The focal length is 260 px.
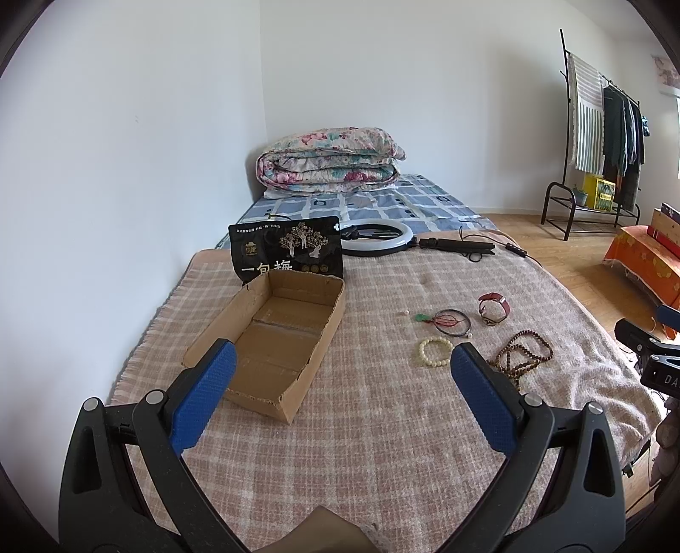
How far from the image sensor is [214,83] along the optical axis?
72.7 centimetres

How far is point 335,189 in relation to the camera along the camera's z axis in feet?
4.205

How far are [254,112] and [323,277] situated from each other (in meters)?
1.266

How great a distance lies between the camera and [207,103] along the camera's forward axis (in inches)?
27.81

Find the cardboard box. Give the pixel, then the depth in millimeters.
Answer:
(272, 336), 422 millimeters

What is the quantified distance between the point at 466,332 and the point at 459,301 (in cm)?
8.9

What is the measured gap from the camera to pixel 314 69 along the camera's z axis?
1.327 meters

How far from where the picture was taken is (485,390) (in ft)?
0.246

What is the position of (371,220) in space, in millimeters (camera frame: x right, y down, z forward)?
(99, -156, 853)

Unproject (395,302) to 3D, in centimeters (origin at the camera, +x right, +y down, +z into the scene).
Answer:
(10.5, 6.6, 49.3)

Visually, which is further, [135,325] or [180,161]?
[180,161]

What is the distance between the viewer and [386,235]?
2.559 feet

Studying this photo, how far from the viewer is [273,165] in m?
1.186

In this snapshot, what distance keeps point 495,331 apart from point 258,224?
1.632ft

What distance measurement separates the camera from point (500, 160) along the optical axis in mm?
1647

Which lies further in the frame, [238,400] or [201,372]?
[238,400]

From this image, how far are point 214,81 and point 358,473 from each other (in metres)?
1.174

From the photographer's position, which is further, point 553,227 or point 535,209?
point 535,209
